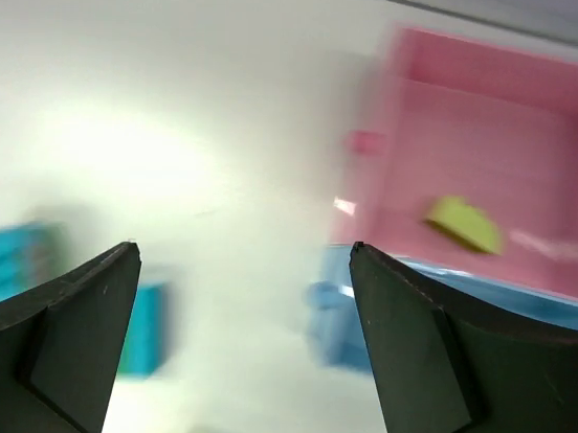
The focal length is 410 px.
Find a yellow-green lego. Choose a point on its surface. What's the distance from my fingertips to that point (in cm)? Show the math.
Where the fingertips would meet: at (242, 251), depth: about 14.9 cm
Yellow-green lego: at (463, 222), depth: about 29.4 cm
Forward = object depth - fingertip depth = 29.4 - 14.9 = 14.5 cm
Right of the fingertips: about 15.8 cm
Down from the fingertips: about 0.0 cm
Straight-line distance = sqrt(forward^2 + right^2 + down^2) = sqrt(14.5^2 + 15.8^2 + 0.0^2) = 21.4 cm
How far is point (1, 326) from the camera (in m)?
0.074
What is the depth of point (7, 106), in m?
0.343
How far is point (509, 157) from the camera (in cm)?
31.6
